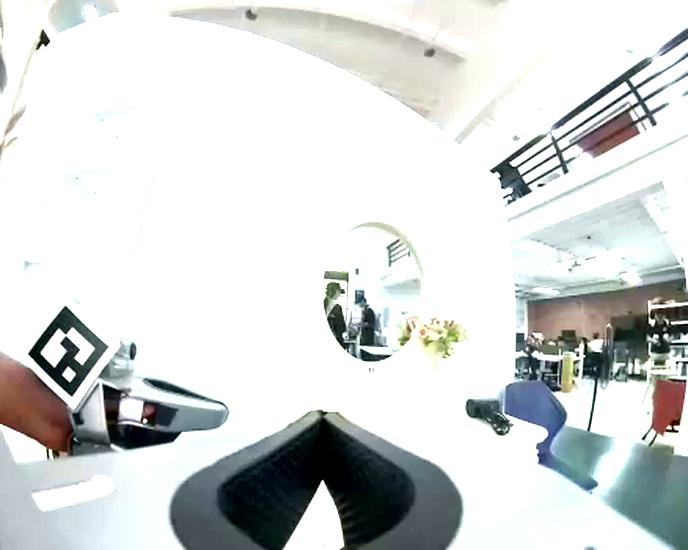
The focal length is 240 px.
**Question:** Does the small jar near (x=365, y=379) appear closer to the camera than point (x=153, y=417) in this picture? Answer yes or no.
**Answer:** no

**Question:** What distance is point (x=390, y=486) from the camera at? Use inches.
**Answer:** 2.2 inches

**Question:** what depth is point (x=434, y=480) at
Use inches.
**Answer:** 2.0 inches

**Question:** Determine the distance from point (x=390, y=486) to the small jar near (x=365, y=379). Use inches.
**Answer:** 31.8 inches

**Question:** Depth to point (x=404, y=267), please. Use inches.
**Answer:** 41.5 inches

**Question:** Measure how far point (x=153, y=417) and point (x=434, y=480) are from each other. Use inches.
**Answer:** 8.7 inches

